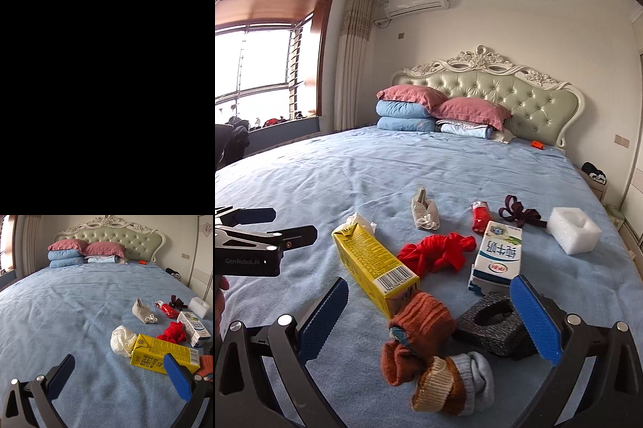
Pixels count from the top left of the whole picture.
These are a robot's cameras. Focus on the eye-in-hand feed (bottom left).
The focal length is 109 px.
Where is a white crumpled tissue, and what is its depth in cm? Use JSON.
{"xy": [123, 341], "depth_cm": 19.5}
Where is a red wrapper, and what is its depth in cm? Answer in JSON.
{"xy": [167, 310], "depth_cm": 32.9}
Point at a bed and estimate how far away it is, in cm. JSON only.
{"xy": [56, 312], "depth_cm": 31.8}
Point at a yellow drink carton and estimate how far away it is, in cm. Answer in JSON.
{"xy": [154, 351], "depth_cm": 15.9}
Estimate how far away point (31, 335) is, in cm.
22.4
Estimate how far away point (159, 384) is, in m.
0.159
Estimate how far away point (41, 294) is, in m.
0.441
